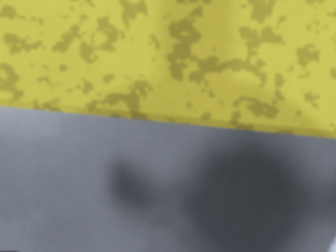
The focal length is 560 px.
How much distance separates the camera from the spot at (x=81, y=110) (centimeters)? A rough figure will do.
Approximately 13 cm.
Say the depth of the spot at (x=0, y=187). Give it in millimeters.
About 176 mm.
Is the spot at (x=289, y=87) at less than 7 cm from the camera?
nope
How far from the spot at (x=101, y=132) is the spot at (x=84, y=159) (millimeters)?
Roughly 10 mm.
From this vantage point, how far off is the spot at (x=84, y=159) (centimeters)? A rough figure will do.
Estimated at 17 cm.
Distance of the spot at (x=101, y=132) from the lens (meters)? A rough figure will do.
About 0.17 m.
